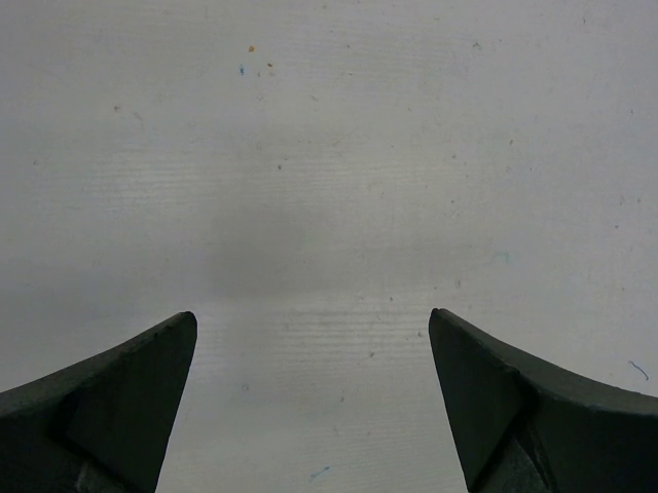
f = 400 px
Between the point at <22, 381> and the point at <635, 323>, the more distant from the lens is the point at <635, 323>.
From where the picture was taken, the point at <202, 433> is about 0.26m away.
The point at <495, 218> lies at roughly 0.28m from the camera.
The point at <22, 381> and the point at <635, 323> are 0.42m apart.
